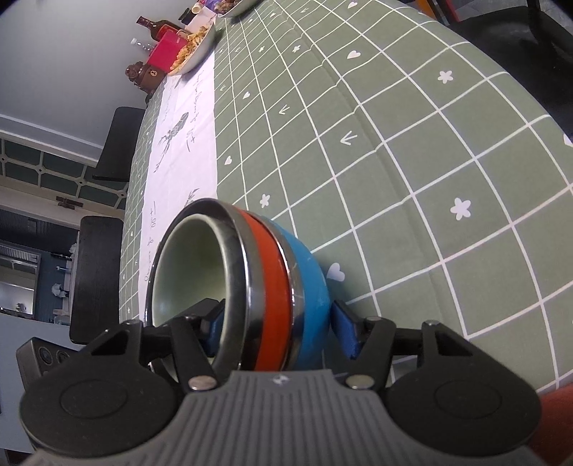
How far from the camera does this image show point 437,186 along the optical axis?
0.481 feet

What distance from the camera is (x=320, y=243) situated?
0.203 meters

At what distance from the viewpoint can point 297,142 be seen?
0.244 m

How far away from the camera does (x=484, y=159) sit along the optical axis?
0.412 feet

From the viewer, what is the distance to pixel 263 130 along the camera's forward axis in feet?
0.944

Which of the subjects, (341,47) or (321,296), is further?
(341,47)

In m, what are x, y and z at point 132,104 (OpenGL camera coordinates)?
(-0.737, 0.672, -1.043)

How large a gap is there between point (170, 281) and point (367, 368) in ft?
0.446

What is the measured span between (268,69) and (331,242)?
10.79 inches

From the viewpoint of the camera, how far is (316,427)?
1.66 inches

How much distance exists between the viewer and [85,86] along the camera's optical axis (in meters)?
0.853

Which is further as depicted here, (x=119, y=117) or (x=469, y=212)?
(x=119, y=117)

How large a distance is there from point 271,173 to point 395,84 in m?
0.145

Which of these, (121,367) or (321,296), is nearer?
(121,367)

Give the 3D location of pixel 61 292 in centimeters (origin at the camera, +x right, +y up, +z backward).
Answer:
(-194.2, -44.3, -172.8)

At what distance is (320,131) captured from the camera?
0.226 metres

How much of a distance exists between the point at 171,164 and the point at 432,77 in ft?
1.532
